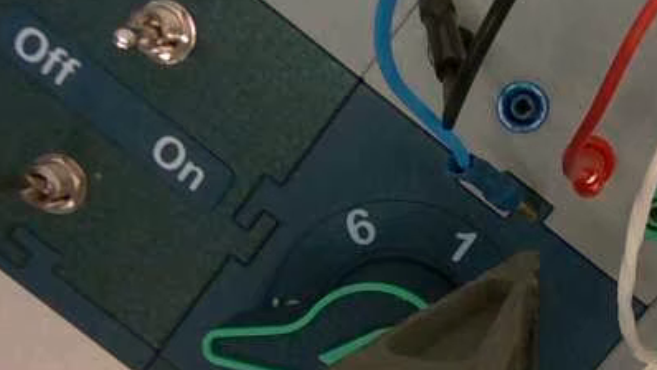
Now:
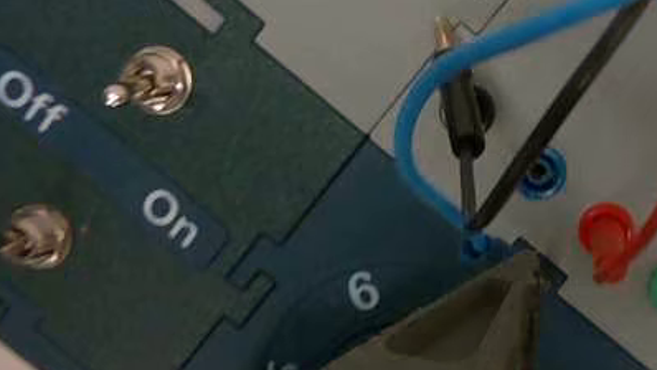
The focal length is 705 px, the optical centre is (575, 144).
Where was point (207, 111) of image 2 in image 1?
[210, 60]
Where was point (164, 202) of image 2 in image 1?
[172, 148]
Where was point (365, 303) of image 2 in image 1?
[363, 238]
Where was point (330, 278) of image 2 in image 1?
[330, 215]
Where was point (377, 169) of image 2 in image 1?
[371, 110]
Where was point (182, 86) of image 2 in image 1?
[187, 38]
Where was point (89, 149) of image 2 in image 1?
[102, 100]
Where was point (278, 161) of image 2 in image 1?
[278, 105]
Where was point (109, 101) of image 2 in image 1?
[119, 45]
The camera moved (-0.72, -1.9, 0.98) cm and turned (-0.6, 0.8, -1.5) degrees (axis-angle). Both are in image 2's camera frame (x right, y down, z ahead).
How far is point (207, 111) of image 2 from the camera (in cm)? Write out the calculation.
Same point in image 1: (210, 60)
Lens distortion: small
With the camera's turn undone = (210, 60) rotated by (0.6, -0.8, 1.5) degrees = (199, 42)
Parallax in y = 42 − 111 = -69 px
Pixels from centre = 42 − 144 = -102 px
Depth = (focal length × move down − pixels from centre × move ahead) / parallax = (705 × (-1.9) − (-102) × 0.98) / (-69) = (-1339.5 − (-99.96)) / (-69) = -1239.54 / (-69) = 18.0 cm
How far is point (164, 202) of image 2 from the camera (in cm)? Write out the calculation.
Same point in image 1: (172, 148)
Lens distortion: small
With the camera's turn undone = (172, 148) rotated by (0.6, -0.8, 1.5) degrees = (159, 130)
Parallax in y = 130 − 202 = -72 px
Pixels from centre = 130 − 144 = -14 px
Depth = (focal length × move down − pixels from centre × move ahead) / parallax = (705 × (-1.9) − (-14) × 0.98) / (-72) = (-1339.5 − (-13.72)) / (-72) = -1325.78 / (-72) = 18.4 cm
